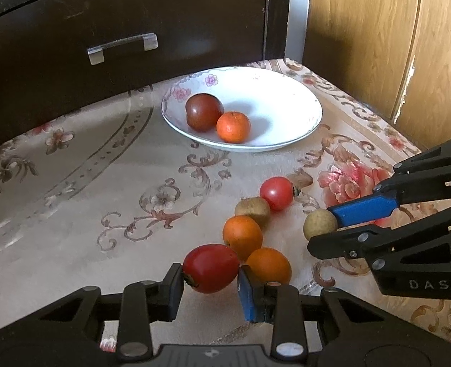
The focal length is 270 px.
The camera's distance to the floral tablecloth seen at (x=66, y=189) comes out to 237 mm.
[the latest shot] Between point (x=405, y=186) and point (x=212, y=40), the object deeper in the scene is point (x=212, y=40).
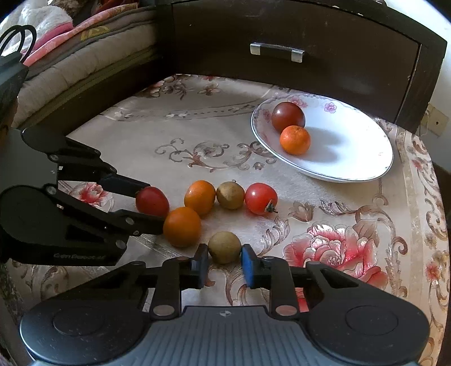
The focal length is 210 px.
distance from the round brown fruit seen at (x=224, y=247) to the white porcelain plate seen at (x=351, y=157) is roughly 198 mm
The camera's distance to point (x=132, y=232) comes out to 140 mm.
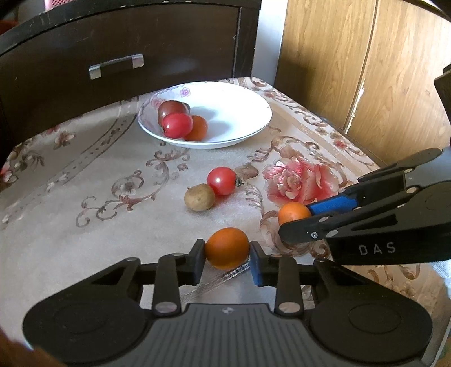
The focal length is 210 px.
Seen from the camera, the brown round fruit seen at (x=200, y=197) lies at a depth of 187 mm.
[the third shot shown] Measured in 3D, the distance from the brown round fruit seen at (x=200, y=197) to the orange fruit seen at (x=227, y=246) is 61 mm.
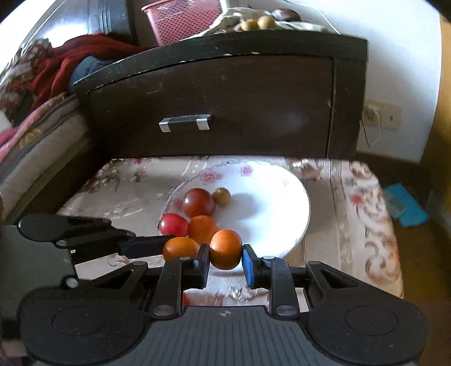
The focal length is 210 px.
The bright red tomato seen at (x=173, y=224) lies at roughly 221 mm from the camera.
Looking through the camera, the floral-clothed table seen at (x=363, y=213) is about 237 mm away.
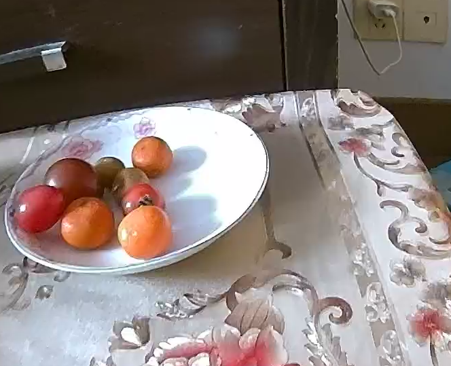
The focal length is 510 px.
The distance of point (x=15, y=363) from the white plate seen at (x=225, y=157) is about 206 mm.
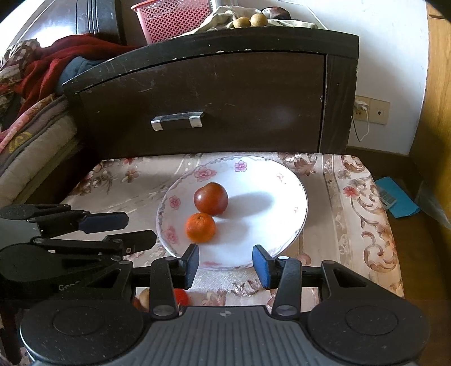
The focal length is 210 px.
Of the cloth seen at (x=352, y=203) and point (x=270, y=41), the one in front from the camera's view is point (x=270, y=41).
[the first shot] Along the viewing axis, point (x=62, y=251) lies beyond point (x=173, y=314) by 82 mm.
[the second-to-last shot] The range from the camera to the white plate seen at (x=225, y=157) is 373 mm.
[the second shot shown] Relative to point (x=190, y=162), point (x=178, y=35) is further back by 90 mm.
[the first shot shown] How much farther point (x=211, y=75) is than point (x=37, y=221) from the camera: 143 mm.
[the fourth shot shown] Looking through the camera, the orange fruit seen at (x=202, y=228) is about 234 mm away.
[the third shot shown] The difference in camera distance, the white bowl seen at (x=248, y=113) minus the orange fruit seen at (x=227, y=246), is 156 mm.
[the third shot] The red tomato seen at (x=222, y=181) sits 199 mm from the camera.
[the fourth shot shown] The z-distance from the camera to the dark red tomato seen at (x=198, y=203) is 253 mm.
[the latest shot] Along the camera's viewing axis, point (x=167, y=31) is 381 mm out.
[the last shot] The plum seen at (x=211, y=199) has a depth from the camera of 252 mm.
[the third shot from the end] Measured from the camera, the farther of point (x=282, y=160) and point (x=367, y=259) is point (x=282, y=160).
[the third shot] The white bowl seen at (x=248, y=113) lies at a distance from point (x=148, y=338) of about 306 mm.
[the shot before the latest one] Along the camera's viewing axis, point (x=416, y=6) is 788 mm out.
